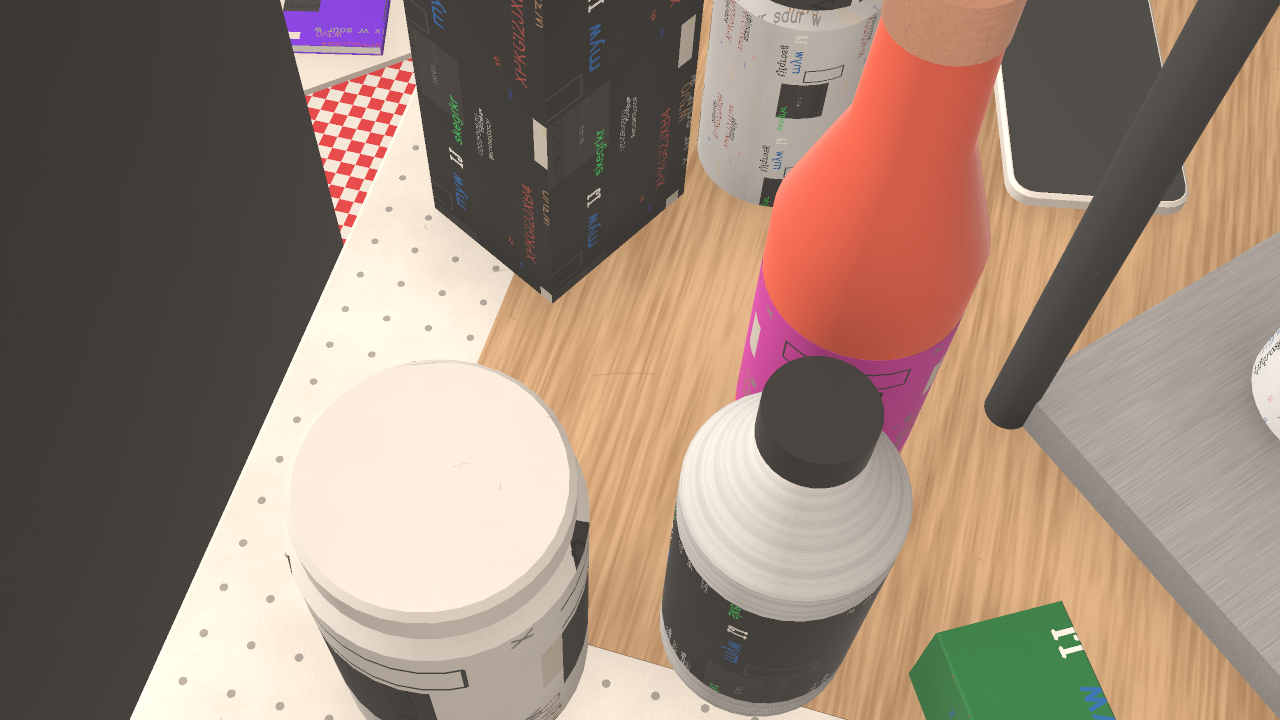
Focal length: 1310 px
How far back from the lens is the jar @ (443,544)?
1. 0.32 metres 2. 0.65 metres
1
Compare the depth of the bottle @ (887,211) and the surface at (1173,425); which is closer to the camera?
1. the surface at (1173,425) 2. the bottle @ (887,211)
2
How far apart, point to point, are the surface at (914,273) and the surface at (1132,490)?
1. 0.17 metres 2. 0.51 metres 3. 0.29 metres
1
Depth to the surface at (655,199), please.
1. 0.98 metres 2. 1.86 metres 3. 0.52 metres
3
I need to know: is the surface at (914,273) nearer the camera than the surface at (1132,490) is?
1. Yes 2. No
1
I'd like the distance from the camera to the surface at (375,158).
1. 1.69 metres 2. 0.90 metres
1
Not the pixel distance, the real one: how far is the bottle @ (887,211) from the jar @ (443,544)?
1. 0.07 metres 2. 0.28 metres 3. 0.14 metres
3
Compute the depth of the surface at (447,149) in camera coordinates.
1. 0.80 metres 2. 1.33 metres 3. 0.29 metres 4. 0.48 metres
4
